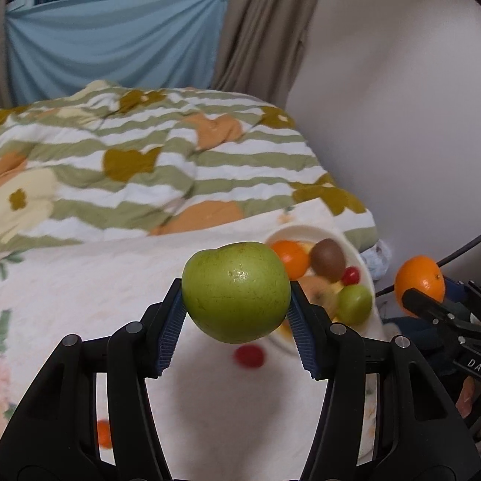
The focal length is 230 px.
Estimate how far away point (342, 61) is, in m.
0.747
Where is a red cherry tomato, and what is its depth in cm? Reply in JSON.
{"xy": [249, 355], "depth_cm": 22.5}
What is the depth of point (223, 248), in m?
0.098
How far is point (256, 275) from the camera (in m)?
0.089
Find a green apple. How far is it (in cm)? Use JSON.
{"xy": [235, 288], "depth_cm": 8.5}
